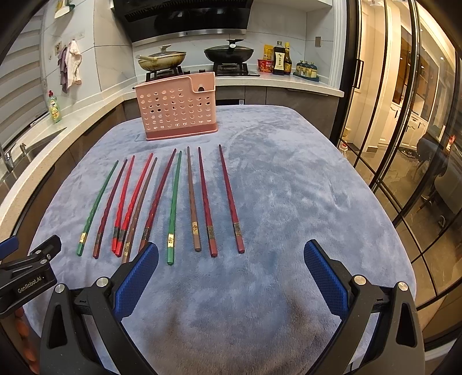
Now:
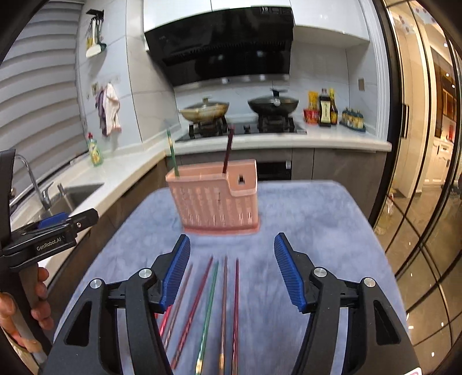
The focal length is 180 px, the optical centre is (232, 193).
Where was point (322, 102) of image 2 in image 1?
[277, 53]
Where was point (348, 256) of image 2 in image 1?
[303, 145]
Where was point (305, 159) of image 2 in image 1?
[258, 98]
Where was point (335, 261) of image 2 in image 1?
[291, 147]
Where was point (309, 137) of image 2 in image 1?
[261, 78]
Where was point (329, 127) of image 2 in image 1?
[283, 75]
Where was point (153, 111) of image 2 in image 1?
[112, 63]
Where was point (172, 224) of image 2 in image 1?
[135, 139]
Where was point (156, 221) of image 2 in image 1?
[119, 141]
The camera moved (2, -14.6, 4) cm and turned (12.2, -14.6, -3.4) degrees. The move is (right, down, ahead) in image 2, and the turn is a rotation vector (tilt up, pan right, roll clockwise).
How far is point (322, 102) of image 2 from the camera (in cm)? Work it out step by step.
Same point in image 1: (277, 53)
Lens distortion: too large to triangulate
Depth: about 93.3 cm
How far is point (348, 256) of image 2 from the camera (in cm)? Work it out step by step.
Same point in image 1: (303, 145)
Lens distortion: too large to triangulate
Depth: about 28.9 cm
